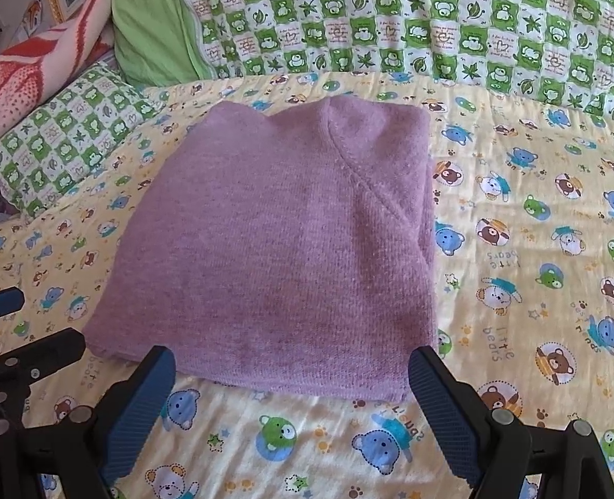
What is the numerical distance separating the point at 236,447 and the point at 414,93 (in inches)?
16.18

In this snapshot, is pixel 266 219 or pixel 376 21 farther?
pixel 376 21

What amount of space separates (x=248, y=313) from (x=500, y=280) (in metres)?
0.183

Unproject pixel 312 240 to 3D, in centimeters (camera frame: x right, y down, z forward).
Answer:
(0.3, -0.5, 18.4)

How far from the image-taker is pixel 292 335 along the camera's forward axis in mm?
154

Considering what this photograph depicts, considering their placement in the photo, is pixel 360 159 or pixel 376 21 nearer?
pixel 360 159

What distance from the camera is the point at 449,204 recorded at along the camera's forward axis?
0.267 metres

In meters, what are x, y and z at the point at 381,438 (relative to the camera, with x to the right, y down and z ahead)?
(0.043, 0.104, 0.152)

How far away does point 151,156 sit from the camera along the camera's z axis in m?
0.430

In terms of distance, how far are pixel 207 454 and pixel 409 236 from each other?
172 millimetres

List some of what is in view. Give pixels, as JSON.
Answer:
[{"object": "green-and-white checked quilt", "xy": [450, 6]}]

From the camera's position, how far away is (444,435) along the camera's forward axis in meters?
0.076

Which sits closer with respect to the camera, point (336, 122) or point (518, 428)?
point (518, 428)

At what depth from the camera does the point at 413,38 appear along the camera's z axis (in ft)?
1.143

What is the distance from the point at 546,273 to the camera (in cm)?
19.8

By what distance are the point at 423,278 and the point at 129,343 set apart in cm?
17.9

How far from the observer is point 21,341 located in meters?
0.223

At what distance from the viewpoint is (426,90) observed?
356mm
